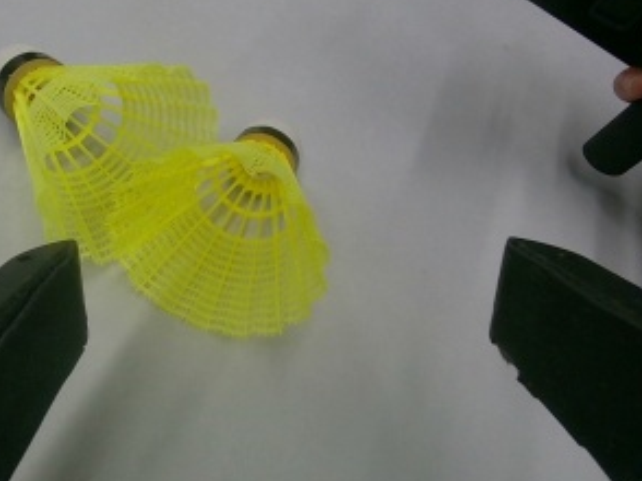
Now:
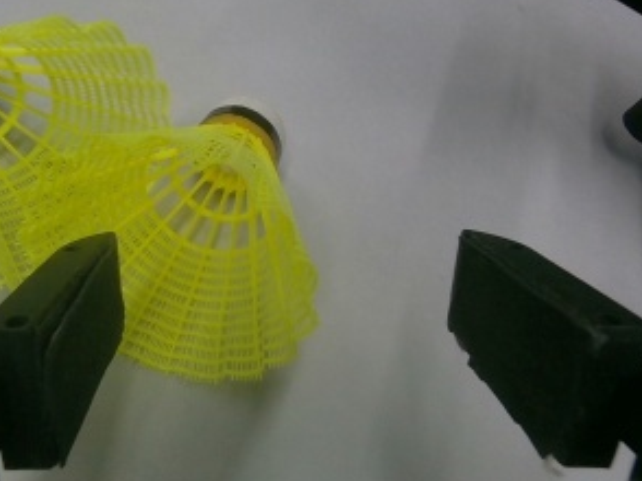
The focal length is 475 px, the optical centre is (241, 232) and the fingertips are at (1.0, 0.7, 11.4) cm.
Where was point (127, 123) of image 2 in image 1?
[181, 136]
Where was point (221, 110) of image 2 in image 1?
[253, 129]
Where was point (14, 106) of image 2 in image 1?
[90, 119]
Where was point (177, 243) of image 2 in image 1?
[215, 232]
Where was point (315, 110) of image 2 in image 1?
[325, 128]
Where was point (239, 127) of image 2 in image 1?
[267, 144]
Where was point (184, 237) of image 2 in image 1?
[220, 228]
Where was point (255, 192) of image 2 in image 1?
[278, 195]
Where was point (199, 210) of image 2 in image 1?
[232, 208]
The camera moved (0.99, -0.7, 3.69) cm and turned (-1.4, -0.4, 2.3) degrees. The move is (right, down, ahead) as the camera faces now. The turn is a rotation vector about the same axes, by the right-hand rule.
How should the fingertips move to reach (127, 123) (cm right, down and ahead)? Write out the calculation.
Match in image 1: (181, 136)
Lens distortion: small
Corrected for the turn = (181, 136) rotated by (1.4, 0.4, -2.3) degrees = (180, 126)
Shift in x = 180 - 127 = 53 px
Pixels from centre = 180 - 241 = -61 px
Depth = (focal length * move right - pixels from centre * move ahead) / shift = (475 * 0.99 - (-61) * 3.69) / 53 = (470.25 - (-225.09)) / 53 = 695.34 / 53 = 13.1 cm
Right of the camera = (x - centre x) * depth / focal length = (127 - 241) * 13.1 / 475 = -3.1 cm
Down from the camera = (y - centre y) * depth / focal length = (123 - 232) * 13.1 / 475 = -3.0 cm
Offset = (right, down, depth) - fingertips = (-3.1, -3.0, 13.1) - (1.0, 0.7, 11.4) = (-4.1, -3.7, 1.7) cm
Between the fingers? no
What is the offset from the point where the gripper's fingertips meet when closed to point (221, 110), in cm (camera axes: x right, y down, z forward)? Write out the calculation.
Match in image 1: (253, 129)
Lens distortion: small
Corrected for the turn = (253, 129) rotated by (1.4, 0.4, -2.3) degrees = (252, 116)
Shift in x = 252 - 221 = 31 px
Pixels from centre = 252 - 241 = 11 px
Depth = (focal length * move right - pixels from centre * move ahead) / shift = (475 * 0.99 - 11 * 3.69) / 31 = (470.25 - 40.59) / 31 = 429.66 / 31 = 13.9 cm
Right of the camera = (x - centre x) * depth / focal length = (221 - 241) * 13.9 / 475 = -0.6 cm
Down from the camera = (y - centre y) * depth / focal length = (110 - 232) * 13.9 / 475 = -3.6 cm
Offset = (right, down, depth) - fingertips = (-0.6, -3.6, 13.9) - (1.0, 0.7, 11.4) = (-1.6, -4.3, 2.5) cm
Between the fingers? no
